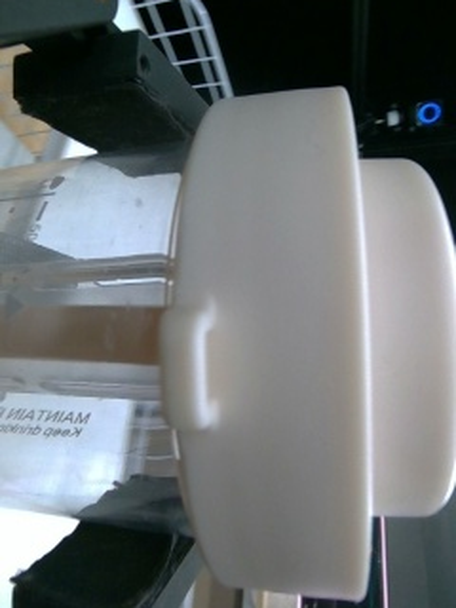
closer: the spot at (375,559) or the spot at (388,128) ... the spot at (388,128)
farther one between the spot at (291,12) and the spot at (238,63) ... the spot at (238,63)
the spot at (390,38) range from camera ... 4 feet
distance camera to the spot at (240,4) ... 4 feet
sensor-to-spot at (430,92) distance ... 4 feet
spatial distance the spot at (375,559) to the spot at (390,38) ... 6 feet
